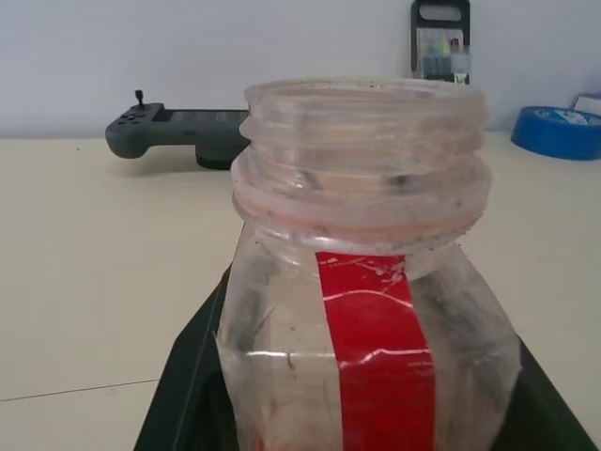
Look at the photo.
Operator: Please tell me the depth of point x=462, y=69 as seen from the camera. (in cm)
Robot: 48.9
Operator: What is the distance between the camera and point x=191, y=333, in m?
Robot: 0.072
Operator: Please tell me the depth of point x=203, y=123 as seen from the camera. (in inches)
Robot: 15.0
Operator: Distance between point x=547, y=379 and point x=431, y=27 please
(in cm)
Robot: 52.6
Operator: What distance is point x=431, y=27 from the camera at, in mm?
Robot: 485
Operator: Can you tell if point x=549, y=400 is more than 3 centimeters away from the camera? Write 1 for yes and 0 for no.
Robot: 1
